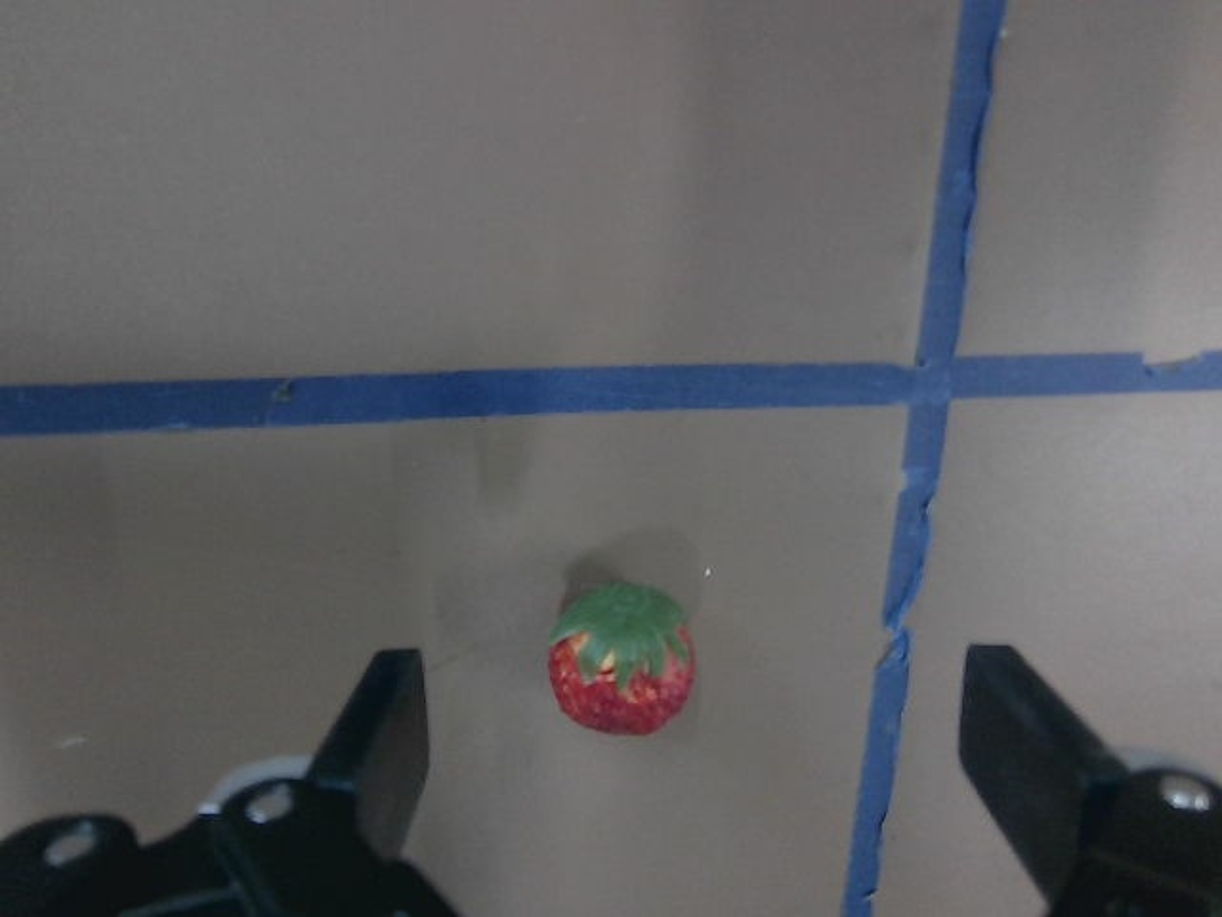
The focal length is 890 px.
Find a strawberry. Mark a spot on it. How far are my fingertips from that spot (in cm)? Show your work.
Where the fingertips would meet: at (690, 672), depth ~ 15.9 cm
Strawberry: at (621, 660), depth ~ 18.2 cm
Forward = object depth - fingertip depth = 18.2 - 15.9 = 2.3 cm
Right of the fingertips ~ -1.2 cm
Down from the fingertips ~ 0.3 cm
Straight-line distance = sqrt(forward**2 + right**2 + down**2) = sqrt(2.3**2 + (-1.2)**2 + 0.3**2) = 2.6 cm
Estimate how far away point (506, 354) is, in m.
0.180
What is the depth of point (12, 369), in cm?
16.3
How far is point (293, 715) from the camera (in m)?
0.195
